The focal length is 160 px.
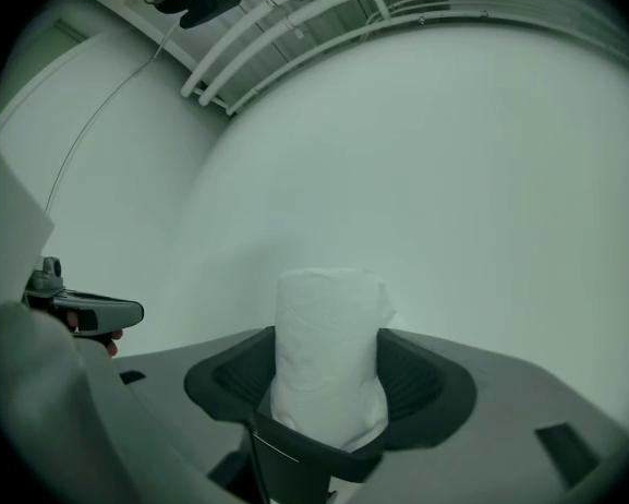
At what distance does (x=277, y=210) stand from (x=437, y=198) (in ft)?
0.827

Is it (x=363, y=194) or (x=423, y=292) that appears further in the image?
(x=363, y=194)

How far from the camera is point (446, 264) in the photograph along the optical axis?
133mm

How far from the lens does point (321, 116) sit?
1.130 ft

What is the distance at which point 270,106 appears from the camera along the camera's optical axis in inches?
25.86

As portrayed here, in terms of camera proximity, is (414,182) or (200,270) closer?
(414,182)

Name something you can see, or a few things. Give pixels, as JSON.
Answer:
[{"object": "roll", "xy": [329, 348]}]

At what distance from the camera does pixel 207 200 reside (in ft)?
1.904

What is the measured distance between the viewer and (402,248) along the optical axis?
161mm

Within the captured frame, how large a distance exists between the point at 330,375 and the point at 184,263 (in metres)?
0.628

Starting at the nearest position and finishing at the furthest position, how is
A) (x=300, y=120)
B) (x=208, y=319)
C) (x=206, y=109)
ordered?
1. (x=208, y=319)
2. (x=300, y=120)
3. (x=206, y=109)

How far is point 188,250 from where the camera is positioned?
1.714 ft

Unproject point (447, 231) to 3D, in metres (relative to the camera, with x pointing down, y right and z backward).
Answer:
(-0.020, 0.137, -0.140)

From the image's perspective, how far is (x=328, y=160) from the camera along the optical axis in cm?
26.7

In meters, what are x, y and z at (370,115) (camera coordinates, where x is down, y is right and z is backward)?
(-0.270, 0.107, -0.255)

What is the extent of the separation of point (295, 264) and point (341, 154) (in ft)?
0.662

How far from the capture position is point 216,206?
0.486 metres

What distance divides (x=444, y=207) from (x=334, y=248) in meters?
0.138
